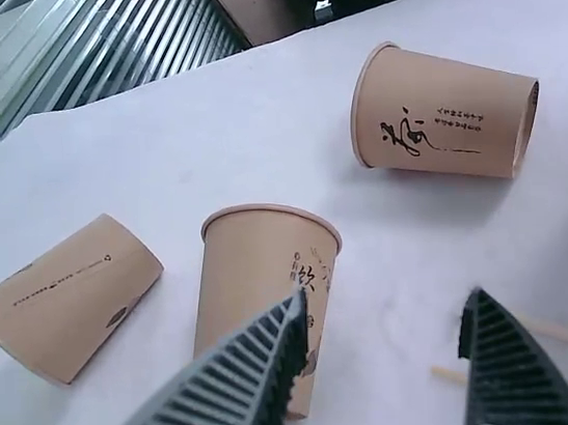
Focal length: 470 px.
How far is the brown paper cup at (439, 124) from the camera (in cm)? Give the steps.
Real span ≈ 6.0 cm
Edge pixels: (428, 170), (455, 61)
Span in pixels = √((455 − 428)² + (170 − 61)²) = 112 px
Depth = focal length × real span ÷ span in pixels = 470 × 6.0 ÷ 112 = 25.2 cm
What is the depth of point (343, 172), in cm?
32.0
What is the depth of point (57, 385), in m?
0.278
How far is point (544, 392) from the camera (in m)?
0.087
